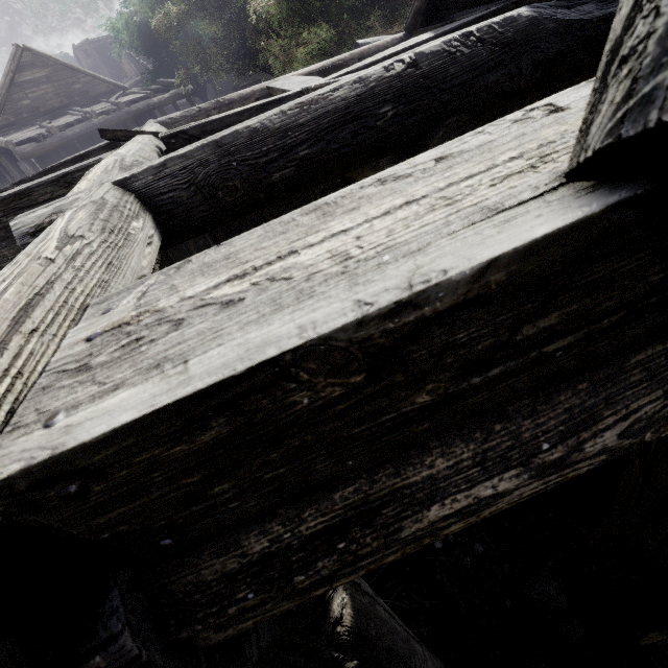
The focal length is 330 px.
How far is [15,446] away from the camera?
1.46 ft

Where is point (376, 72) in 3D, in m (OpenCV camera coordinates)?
(0.22, -1.37, 1.75)

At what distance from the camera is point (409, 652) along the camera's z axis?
6.50 ft

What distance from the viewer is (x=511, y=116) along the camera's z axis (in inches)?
30.9

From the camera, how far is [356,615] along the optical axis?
1.43 meters

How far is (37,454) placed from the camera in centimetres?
41

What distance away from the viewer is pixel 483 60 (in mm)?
1789

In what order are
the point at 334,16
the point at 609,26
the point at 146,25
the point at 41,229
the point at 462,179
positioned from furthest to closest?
the point at 146,25 > the point at 334,16 > the point at 609,26 > the point at 41,229 > the point at 462,179

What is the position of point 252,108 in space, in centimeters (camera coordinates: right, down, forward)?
(-85, -235, 347)

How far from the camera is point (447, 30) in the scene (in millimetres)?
3645

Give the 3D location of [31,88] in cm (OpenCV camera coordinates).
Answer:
(-1662, -1352, 1838)

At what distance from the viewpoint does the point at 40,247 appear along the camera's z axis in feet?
3.63

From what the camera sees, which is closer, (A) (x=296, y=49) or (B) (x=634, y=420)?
(B) (x=634, y=420)

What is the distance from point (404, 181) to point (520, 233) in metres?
0.34

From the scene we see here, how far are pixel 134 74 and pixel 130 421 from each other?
179 ft

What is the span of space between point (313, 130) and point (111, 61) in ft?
243

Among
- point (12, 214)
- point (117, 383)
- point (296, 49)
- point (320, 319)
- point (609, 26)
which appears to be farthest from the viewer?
point (296, 49)

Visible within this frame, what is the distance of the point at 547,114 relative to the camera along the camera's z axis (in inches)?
28.3

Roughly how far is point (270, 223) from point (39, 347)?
24.0 inches

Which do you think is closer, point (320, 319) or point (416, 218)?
point (320, 319)

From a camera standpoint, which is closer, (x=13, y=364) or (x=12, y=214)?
(x=13, y=364)

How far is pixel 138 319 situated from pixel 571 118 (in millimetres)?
929

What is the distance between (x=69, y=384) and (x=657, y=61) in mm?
879
